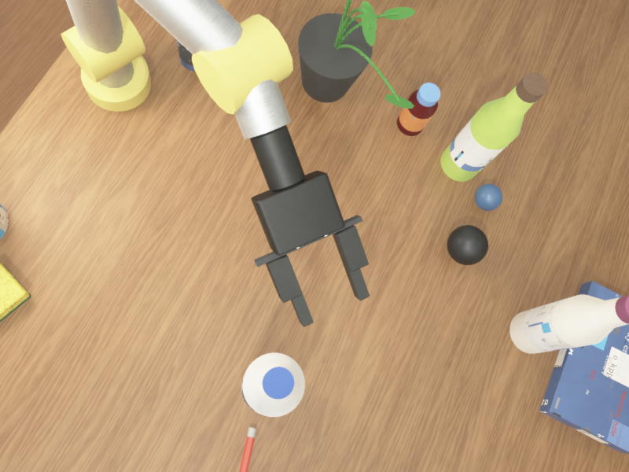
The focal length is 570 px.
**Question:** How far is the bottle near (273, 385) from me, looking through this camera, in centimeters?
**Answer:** 54.5

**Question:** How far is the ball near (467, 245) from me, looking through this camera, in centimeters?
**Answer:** 78.2

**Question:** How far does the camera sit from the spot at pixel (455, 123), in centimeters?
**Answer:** 89.4

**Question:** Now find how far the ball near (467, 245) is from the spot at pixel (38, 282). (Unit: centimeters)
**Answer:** 57.0

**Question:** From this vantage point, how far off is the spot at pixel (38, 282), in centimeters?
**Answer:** 74.5

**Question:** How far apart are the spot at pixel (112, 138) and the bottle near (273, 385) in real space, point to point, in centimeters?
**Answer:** 45.8

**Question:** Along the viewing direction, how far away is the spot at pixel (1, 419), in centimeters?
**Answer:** 69.6

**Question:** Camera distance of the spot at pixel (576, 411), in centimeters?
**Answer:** 76.6

